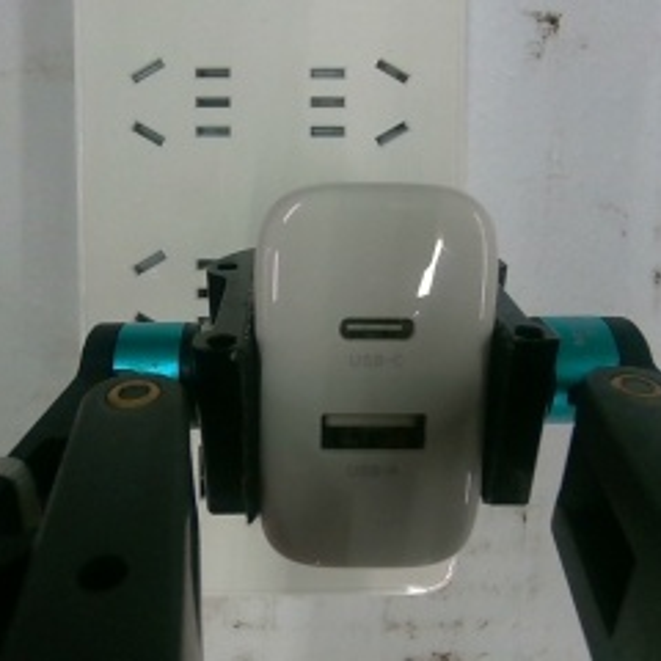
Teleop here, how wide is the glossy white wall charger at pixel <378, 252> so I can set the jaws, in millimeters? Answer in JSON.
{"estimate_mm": 33}

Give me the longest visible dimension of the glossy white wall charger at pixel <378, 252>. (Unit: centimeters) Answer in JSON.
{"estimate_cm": 5.9}

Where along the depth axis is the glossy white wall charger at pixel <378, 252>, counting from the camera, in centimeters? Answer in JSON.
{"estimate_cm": 8.7}

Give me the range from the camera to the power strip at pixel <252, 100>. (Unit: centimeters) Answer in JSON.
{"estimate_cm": 13.2}

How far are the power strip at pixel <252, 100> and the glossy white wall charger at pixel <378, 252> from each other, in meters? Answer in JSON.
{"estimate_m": 0.064}

